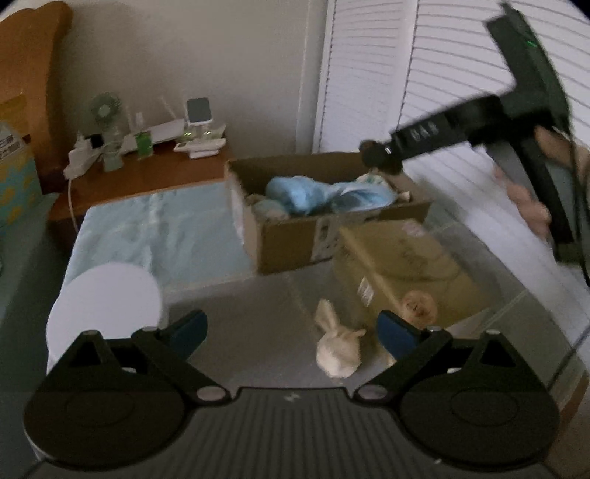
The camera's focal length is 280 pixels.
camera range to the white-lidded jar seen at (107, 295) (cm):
15.9
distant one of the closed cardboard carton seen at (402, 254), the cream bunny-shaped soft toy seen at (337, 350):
closed cardboard carton
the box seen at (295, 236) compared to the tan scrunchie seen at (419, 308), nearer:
tan scrunchie
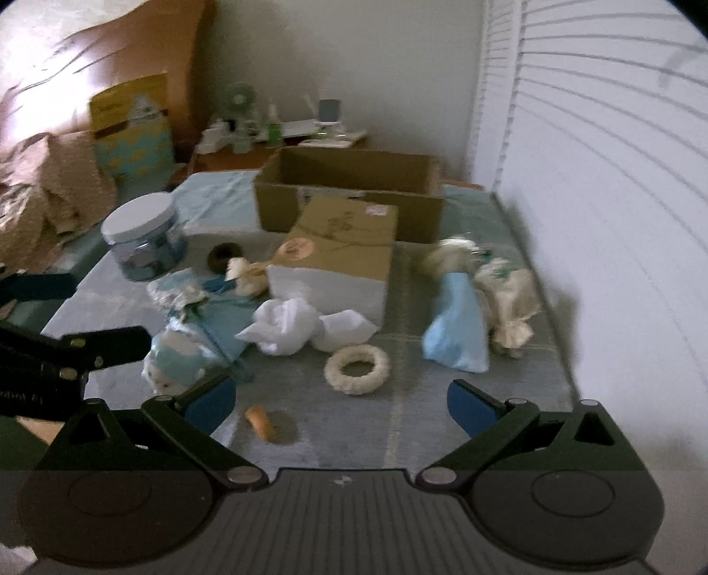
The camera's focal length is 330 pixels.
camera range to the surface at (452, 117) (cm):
89.1
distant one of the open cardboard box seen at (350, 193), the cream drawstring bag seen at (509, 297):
open cardboard box
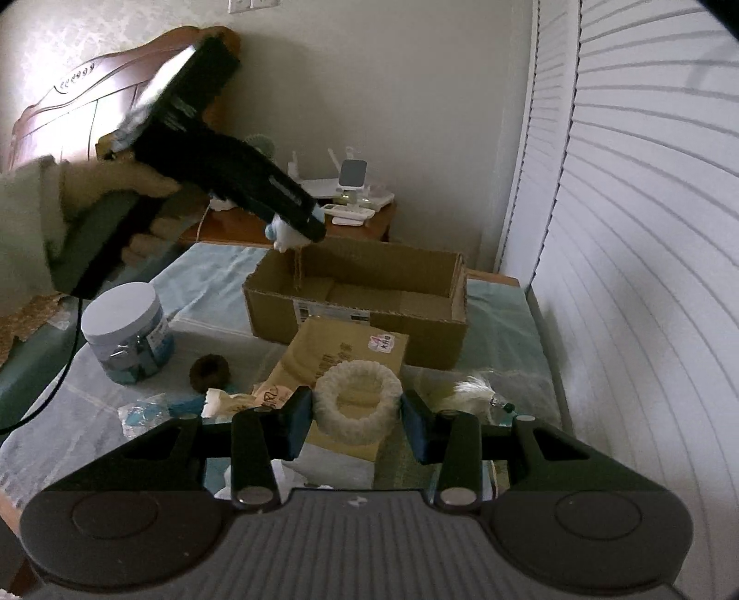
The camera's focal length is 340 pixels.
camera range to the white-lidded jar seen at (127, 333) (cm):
28.0
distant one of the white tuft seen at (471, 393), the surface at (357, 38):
surface at (357, 38)
